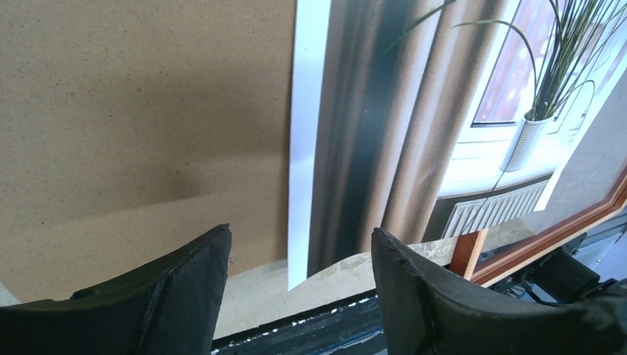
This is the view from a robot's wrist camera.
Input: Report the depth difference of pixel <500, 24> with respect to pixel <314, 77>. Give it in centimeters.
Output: 3.2 cm.
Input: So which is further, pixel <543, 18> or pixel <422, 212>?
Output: Pixel <422, 212>.
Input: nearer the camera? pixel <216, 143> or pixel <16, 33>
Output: Pixel <16, 33>.
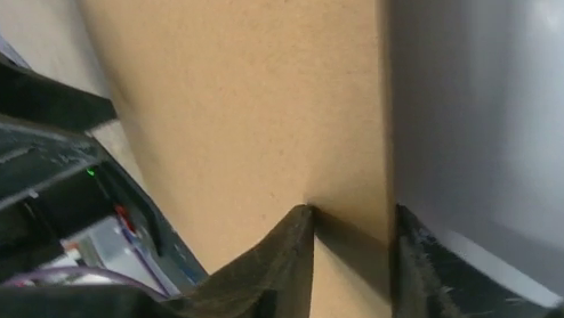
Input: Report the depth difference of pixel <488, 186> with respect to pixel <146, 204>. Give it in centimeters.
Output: -36.8 cm.
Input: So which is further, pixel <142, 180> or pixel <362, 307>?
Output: Pixel <142, 180>.
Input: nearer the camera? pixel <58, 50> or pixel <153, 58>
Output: Pixel <153, 58>.
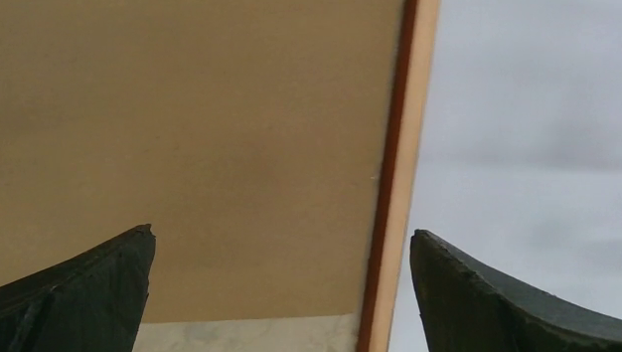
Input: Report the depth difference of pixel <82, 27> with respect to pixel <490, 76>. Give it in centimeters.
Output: -7.3 cm.
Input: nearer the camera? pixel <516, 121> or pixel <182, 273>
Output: Pixel <182, 273>.
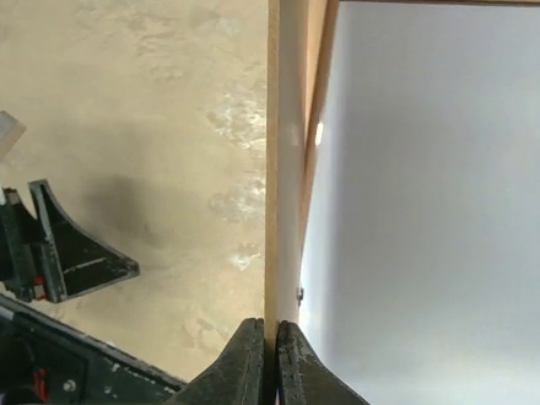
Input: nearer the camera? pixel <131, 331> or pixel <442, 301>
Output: Pixel <442, 301>.
